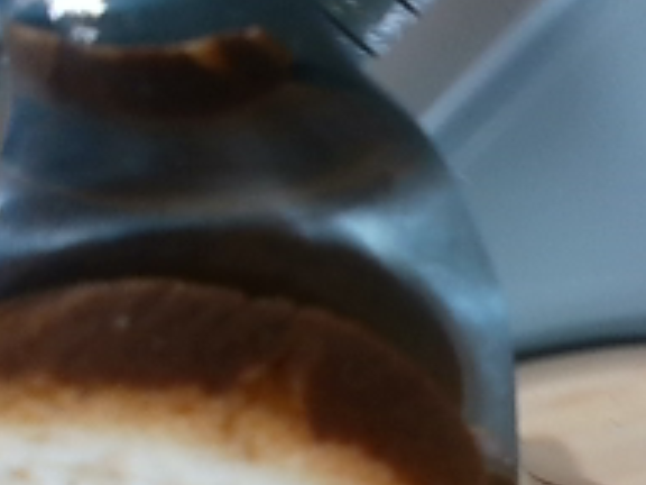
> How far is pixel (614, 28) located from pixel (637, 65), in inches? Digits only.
0.4
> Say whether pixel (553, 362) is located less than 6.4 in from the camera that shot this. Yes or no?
No.
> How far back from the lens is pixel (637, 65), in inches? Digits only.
7.8
